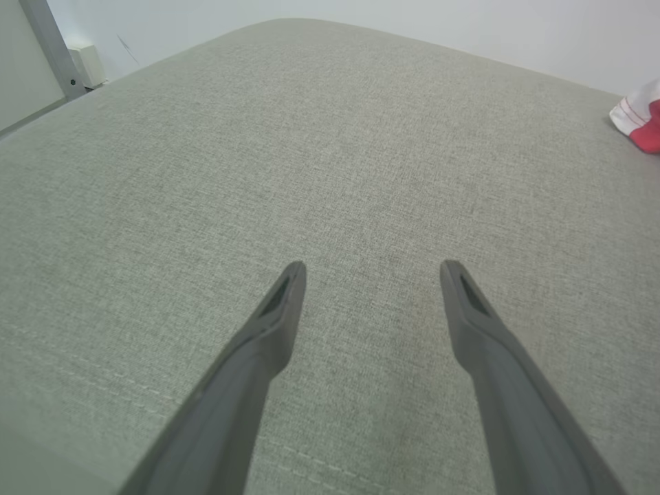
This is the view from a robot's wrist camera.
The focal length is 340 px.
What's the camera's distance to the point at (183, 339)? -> The distance from the camera to the point at (183, 339) is 15.2 centimetres.
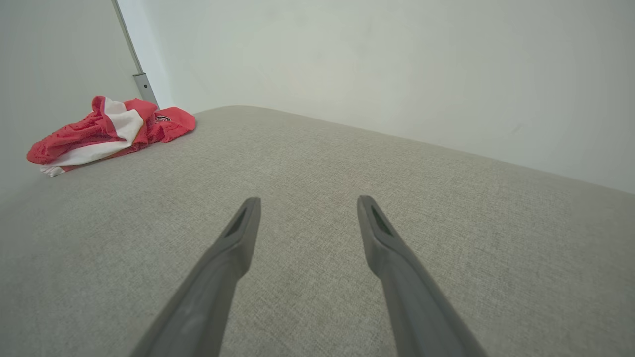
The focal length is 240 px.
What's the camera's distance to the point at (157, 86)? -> The distance from the camera to the point at (157, 86) is 90.7 centimetres.
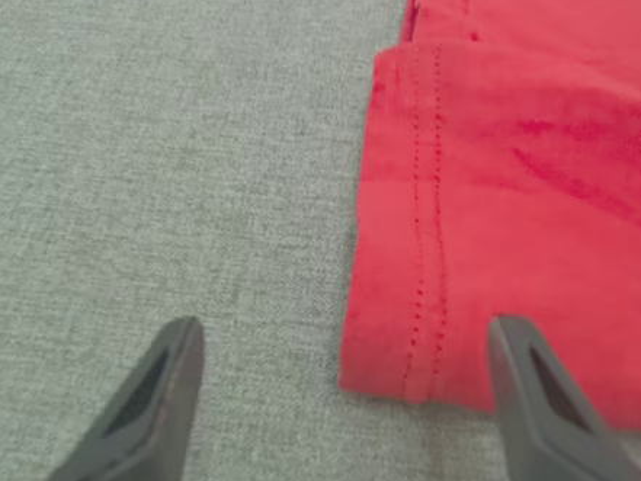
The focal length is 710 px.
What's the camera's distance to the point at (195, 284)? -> The distance from the camera to the point at (195, 284) is 15.6 centimetres.
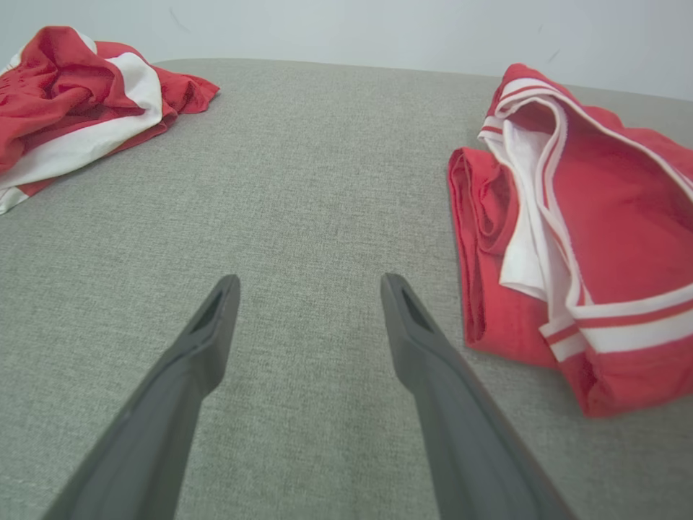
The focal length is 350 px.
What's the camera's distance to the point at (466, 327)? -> The distance from the camera to the point at (466, 327) is 16.3 centimetres.
